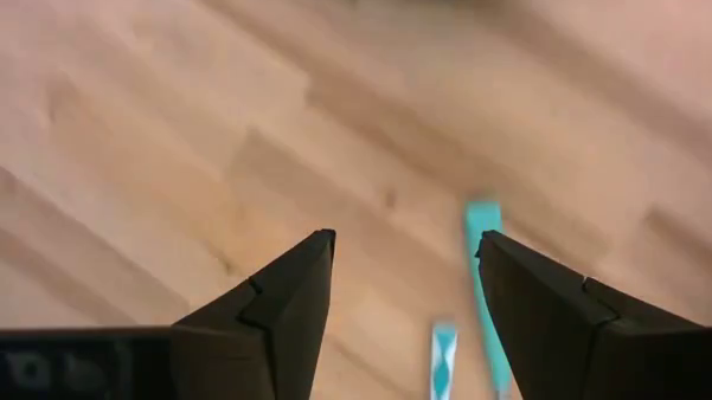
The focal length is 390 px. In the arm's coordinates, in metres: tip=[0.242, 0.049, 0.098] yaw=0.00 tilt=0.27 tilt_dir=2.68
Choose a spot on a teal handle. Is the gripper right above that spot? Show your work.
Teal handle: at (482, 211)
Spot straight below the gripper: (446, 174)
Gap right in the image ~ 0.021 m
Gap up in the image ~ -0.019 m
Image right, in the arm's axes = (cos(yaw), sin(yaw)) = (cos(0.00), sin(0.00)) = (1.000, 0.000)
Image up, in the arm's axes = (-sin(yaw), cos(yaw)) = (0.000, 1.000)
Move = gap right * image right + gap up * image up = 0.021 * (1.000, 0.000) + (-0.019) * (0.000, 1.000) = (0.021, -0.019) m
Goal = tip + move = (0.242, 0.049) + (0.021, -0.019) = (0.263, 0.030) m
Distance to move = sqrt(0.021**2 + (-0.019)**2) = 0.028 m
Lined up (within 0.02 m)? 0.028 >= 0.02, so no
